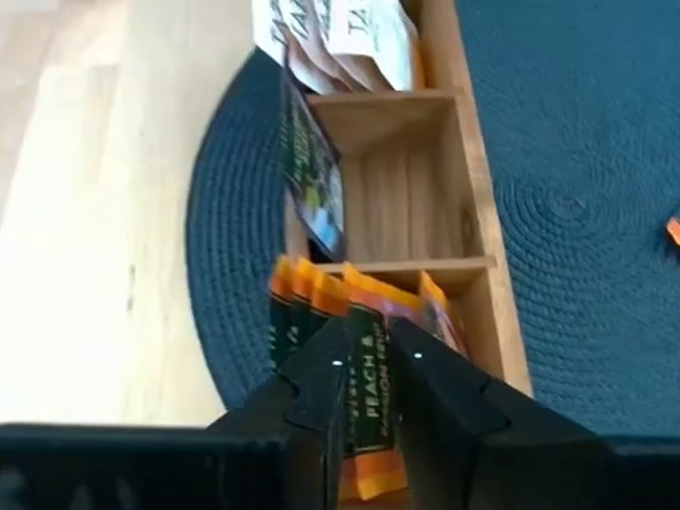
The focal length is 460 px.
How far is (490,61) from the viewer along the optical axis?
26.6 centimetres

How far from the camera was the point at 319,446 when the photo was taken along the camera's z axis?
50mm

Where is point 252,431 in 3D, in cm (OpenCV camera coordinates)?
(-1.1, 2.2, 5.6)

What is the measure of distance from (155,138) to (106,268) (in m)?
0.08

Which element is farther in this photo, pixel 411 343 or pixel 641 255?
pixel 641 255

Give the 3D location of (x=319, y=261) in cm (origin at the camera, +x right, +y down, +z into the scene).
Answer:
(-0.8, 0.2, 17.3)

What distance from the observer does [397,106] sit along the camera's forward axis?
0.20m

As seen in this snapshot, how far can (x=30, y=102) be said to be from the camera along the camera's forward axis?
254 millimetres

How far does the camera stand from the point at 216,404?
7.51 inches

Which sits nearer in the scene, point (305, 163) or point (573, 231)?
point (305, 163)

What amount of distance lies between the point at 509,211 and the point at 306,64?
120mm

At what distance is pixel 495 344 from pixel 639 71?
0.665 feet

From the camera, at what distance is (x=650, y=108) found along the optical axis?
254 millimetres

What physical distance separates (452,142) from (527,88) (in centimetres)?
9.0

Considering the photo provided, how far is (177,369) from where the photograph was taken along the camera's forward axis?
0.20m

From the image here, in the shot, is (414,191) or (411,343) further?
(414,191)

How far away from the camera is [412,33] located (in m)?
0.23
